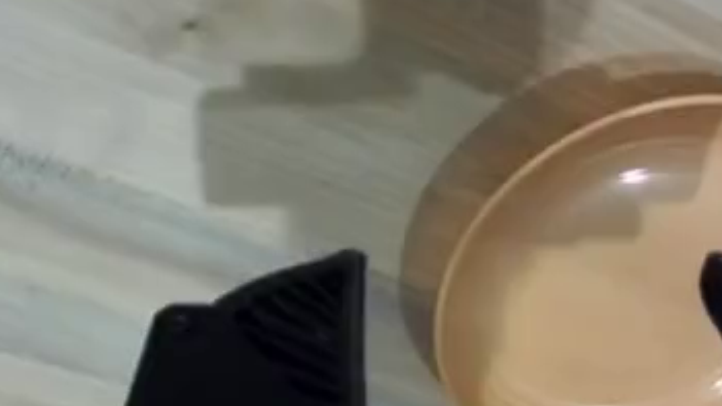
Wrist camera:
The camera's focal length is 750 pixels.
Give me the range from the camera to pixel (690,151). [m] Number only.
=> 0.286
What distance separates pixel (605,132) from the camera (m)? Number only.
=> 0.278
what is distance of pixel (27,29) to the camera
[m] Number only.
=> 0.252
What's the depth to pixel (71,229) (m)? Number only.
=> 0.282
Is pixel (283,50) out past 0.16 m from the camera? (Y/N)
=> Y.
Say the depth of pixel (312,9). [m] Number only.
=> 0.256
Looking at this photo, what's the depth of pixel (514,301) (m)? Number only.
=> 0.308
